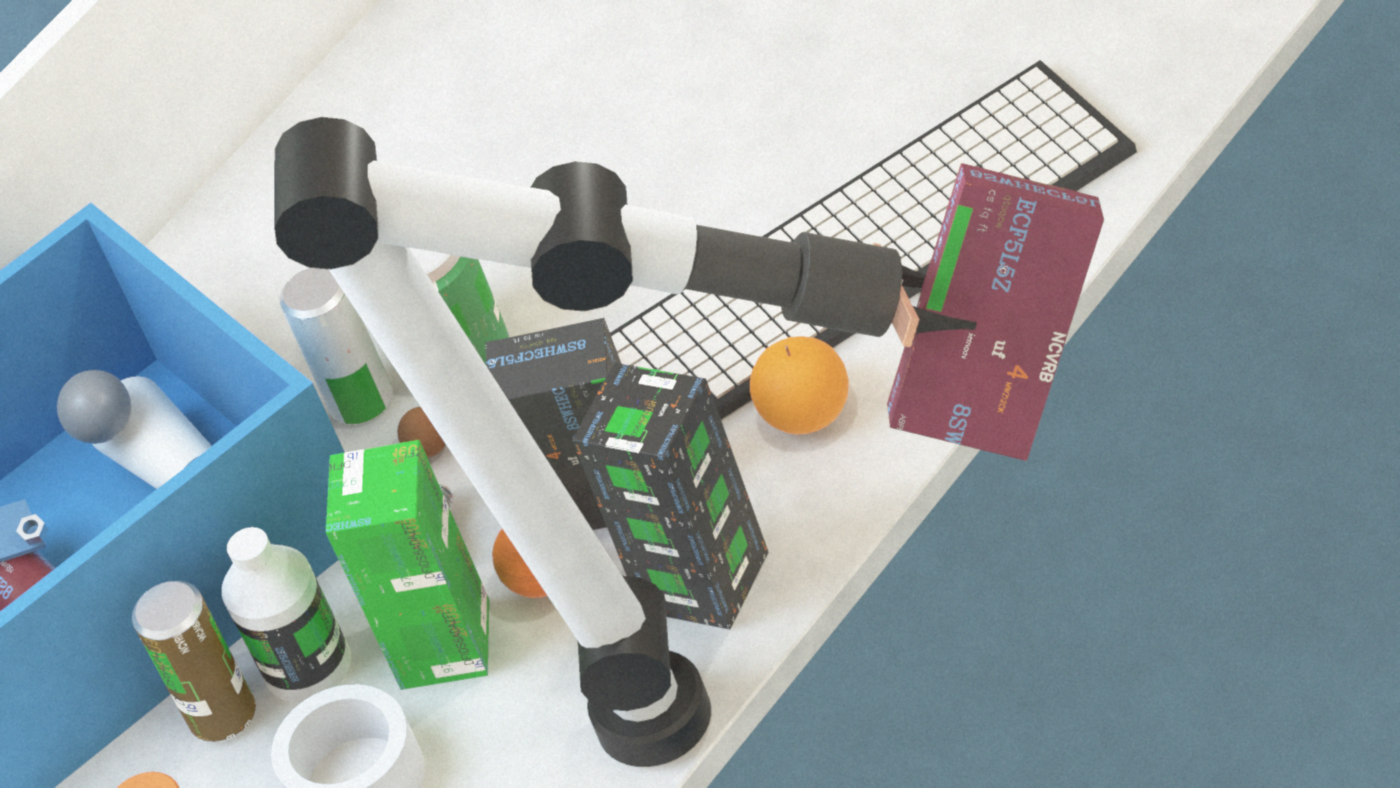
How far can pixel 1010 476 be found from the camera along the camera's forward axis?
4.042 m

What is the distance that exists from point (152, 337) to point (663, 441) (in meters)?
0.590

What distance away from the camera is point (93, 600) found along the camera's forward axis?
3180mm

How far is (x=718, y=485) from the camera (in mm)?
3135

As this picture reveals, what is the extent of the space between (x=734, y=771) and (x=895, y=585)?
238 millimetres

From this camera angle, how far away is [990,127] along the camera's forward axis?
3442mm

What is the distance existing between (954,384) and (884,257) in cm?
10.2

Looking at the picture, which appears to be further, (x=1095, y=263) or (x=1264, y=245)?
(x=1264, y=245)

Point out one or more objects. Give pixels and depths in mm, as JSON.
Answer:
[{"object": "nut", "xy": [27, 525], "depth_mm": 3328}, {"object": "ball", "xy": [420, 430], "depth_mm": 3348}]

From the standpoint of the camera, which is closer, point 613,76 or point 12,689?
point 12,689

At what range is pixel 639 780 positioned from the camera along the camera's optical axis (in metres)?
3.122

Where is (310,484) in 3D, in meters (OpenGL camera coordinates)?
(-0.290, -0.067, -3.269)

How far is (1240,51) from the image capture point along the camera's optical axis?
345.5 cm

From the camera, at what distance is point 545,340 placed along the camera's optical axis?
126.12 inches

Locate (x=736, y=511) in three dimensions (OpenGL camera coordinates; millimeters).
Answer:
(26, -85, -3169)

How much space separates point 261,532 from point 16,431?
36.9 cm

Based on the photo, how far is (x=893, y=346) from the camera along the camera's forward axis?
3.337m
